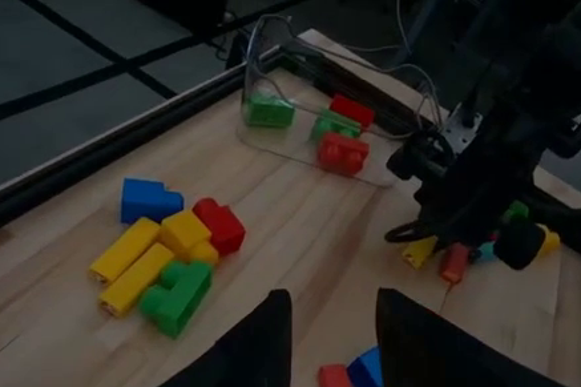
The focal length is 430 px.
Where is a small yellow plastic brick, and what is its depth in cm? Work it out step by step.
Pixel: (117, 299)
Endpoints: (106, 312), (164, 246)
Span in pixels = sqrt((164 - 106)^2 + (312 - 246)^2) = 88 px
Real span: about 7.7 cm
Distance from the camera = focal length * real span / span in pixels = 430 * 7.7 / 88 = 37.6 cm
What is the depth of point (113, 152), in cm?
46.6
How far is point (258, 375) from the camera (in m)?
0.06
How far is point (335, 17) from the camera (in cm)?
295.2
